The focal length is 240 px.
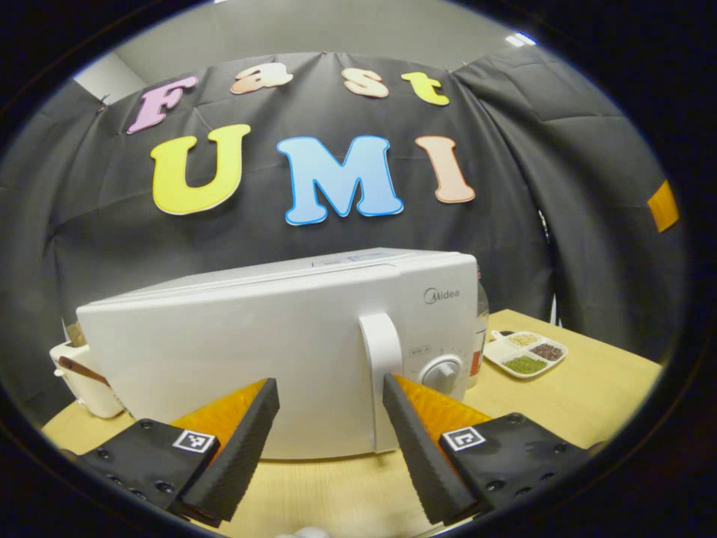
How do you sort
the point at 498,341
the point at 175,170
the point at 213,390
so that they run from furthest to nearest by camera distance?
the point at 175,170 > the point at 498,341 > the point at 213,390

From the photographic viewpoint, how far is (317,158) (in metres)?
0.64

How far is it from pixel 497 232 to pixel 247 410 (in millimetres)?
915

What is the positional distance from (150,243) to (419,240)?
2.617 feet

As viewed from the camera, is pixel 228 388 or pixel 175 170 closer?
pixel 228 388

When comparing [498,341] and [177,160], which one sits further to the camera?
[177,160]

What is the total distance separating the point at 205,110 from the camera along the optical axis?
539 millimetres

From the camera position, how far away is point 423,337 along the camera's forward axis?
189 mm

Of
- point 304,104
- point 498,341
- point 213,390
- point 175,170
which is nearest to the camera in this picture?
point 213,390

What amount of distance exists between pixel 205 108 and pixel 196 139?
0.19 m

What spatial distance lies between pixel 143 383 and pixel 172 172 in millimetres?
687

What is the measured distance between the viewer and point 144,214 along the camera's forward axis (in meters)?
0.47

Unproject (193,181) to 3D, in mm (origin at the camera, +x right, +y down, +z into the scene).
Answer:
(-471, -300, 533)

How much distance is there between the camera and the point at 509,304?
2.507ft

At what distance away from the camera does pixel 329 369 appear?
17.5cm

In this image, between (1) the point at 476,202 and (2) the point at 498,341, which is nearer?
(2) the point at 498,341

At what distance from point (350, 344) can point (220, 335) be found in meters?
0.10

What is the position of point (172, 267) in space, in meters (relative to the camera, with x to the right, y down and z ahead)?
(-0.501, -0.006, 0.503)

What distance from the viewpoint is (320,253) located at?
0.64 m

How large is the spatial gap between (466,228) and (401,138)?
1.372 ft

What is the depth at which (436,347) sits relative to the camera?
195 millimetres

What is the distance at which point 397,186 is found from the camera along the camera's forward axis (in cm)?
70.2

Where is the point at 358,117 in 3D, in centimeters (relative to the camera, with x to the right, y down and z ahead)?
(2.2, -60.6, 68.8)
